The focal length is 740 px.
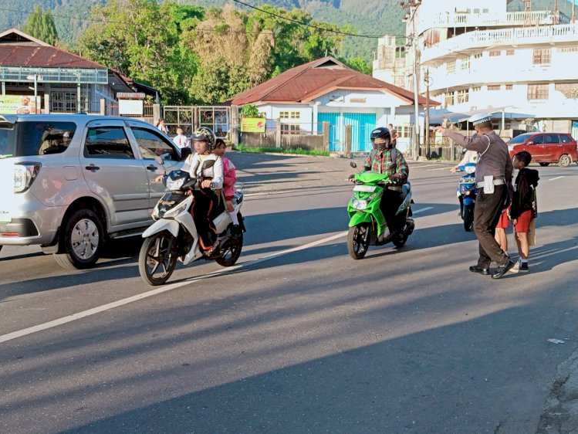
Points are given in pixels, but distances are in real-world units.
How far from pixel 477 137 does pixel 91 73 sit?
93.5 feet

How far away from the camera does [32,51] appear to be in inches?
1452

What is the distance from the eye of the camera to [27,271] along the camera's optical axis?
9.05 meters

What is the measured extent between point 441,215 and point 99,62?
49.8 meters

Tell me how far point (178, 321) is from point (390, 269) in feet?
11.4

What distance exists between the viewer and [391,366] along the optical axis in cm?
556

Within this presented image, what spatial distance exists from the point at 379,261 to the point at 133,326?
4271 mm

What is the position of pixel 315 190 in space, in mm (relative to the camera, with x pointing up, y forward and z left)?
(742, 20704, -731)

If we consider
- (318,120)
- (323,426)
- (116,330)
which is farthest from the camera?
(318,120)

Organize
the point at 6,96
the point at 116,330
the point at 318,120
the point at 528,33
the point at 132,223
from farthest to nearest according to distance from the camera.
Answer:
the point at 528,33 → the point at 318,120 → the point at 6,96 → the point at 132,223 → the point at 116,330

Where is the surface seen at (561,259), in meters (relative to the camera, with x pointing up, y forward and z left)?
(-0.57, 10.12, -3.71)

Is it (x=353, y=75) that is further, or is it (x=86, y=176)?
(x=353, y=75)

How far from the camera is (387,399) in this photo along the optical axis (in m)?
4.88

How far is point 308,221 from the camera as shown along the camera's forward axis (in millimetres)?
13766

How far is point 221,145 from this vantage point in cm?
891

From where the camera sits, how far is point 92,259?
919 centimetres

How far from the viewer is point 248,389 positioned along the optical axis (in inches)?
197

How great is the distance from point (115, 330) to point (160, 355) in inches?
34.2

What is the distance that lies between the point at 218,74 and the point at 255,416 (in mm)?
62334

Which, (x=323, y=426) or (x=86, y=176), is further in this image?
(x=86, y=176)

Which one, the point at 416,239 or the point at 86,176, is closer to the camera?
the point at 86,176

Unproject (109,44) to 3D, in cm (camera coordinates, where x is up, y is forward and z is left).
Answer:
(1402, 6040, 1455)

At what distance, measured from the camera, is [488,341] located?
6.25 meters
